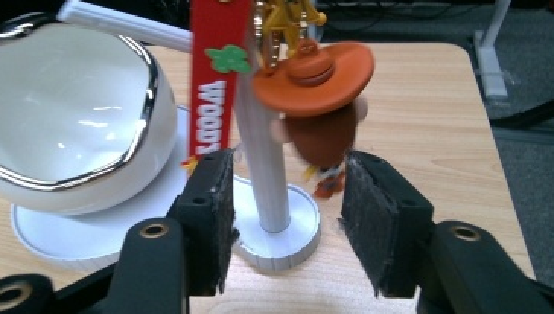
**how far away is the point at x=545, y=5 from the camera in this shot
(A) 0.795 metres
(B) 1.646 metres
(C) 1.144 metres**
B

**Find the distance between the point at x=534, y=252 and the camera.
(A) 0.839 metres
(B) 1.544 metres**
A

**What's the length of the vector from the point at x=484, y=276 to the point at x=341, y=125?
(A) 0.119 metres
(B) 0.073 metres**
B

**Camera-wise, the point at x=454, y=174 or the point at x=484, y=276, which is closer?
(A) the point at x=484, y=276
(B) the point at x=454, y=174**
A

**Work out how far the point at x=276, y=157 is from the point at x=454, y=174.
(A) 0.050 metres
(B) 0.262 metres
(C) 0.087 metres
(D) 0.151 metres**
D

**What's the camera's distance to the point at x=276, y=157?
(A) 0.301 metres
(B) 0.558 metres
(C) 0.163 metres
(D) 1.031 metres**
C

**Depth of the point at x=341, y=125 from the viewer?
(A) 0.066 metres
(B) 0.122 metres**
B

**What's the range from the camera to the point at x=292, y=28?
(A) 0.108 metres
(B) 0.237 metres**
A

